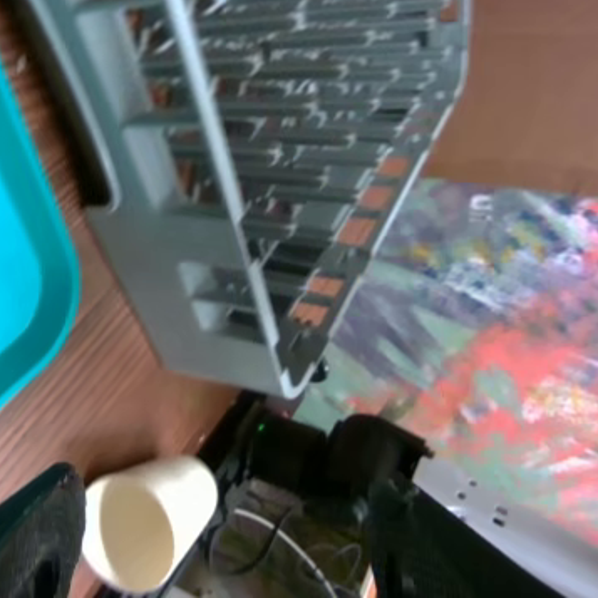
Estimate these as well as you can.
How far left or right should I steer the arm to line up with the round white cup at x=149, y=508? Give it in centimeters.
Left: 5.0 cm.
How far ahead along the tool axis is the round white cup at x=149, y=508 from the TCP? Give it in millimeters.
185 mm.
